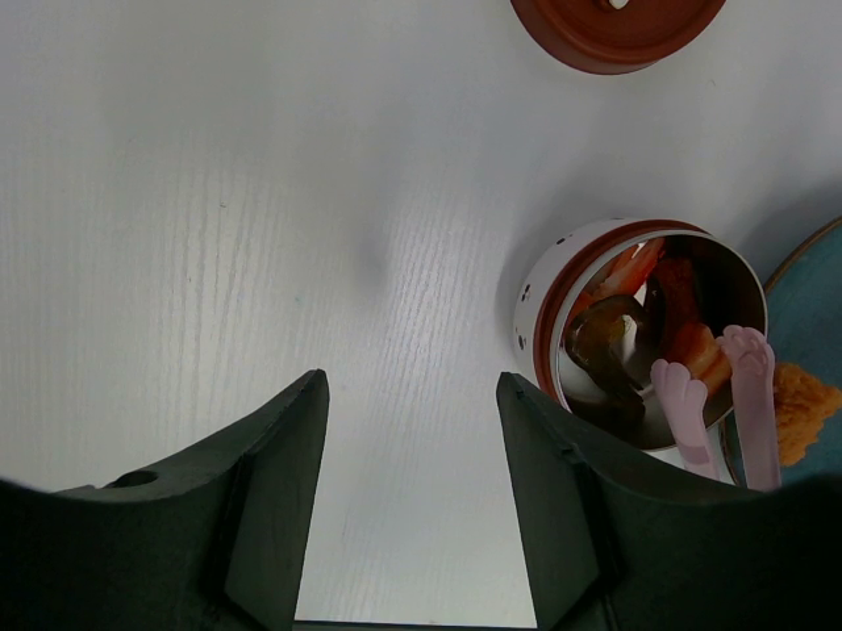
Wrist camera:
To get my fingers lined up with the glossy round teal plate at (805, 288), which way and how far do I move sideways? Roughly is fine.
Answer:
Right by 22 cm
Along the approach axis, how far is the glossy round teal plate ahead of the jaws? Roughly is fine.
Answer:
12 cm
